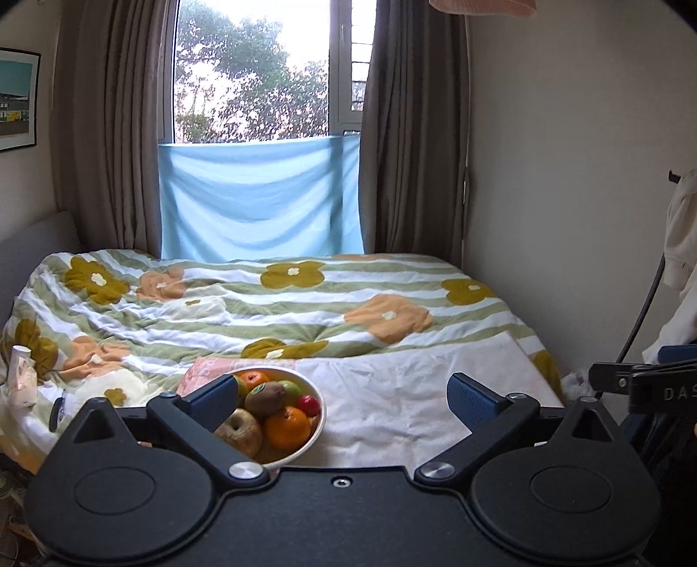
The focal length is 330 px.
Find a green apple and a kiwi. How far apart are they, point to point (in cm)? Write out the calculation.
Green apple: at (294, 392), depth ~ 43.9 cm
Kiwi: at (265, 400), depth ~ 38.6 cm
Difference across the image ~ 3.0 cm
Depth difference = 43.9 - 38.6 = 5.3 cm
Total distance = sqrt(difference across the image**2 + depth difference**2) = sqrt(3.0**2 + 5.3**2) = 6.1 cm
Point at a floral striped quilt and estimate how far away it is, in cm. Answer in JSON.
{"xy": [117, 326], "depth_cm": 96.7}
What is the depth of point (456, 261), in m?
1.676
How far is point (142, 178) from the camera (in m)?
1.336
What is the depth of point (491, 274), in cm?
141.4
